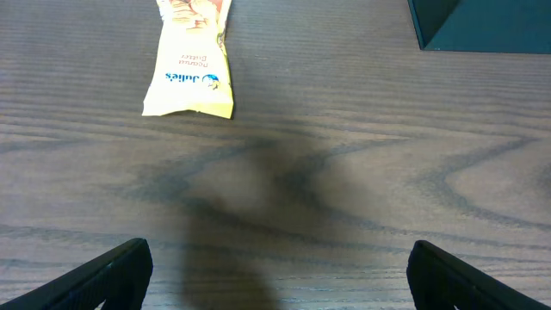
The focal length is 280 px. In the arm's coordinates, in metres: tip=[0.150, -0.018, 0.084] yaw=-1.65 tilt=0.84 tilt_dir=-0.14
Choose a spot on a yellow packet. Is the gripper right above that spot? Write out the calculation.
Yellow packet: at (190, 86)
Going straight down, the gripper lands at: (265, 260)
Error right in the picture ≈ -0.059 m
Error up in the picture ≈ 0.119 m
Picture right, in the arm's axes = (cos(yaw), sin(yaw)) = (cos(-1.65), sin(-1.65)) = (-0.079, -0.997)
Picture up, in the arm's axes = (-sin(yaw), cos(yaw)) = (0.997, -0.079)
Move = error right × picture right + error up × picture up = -0.059 × (-0.079, -0.997) + 0.119 × (0.997, -0.079) = (0.123, 0.049) m
Target = tip + move = (0.150, -0.018) + (0.123, 0.049) = (0.273, 0.031) m
Distance to move = √(0.123² + 0.049²) = 0.132 m
Lined up (within 0.02 m)? 0.132 ≥ 0.02, so no
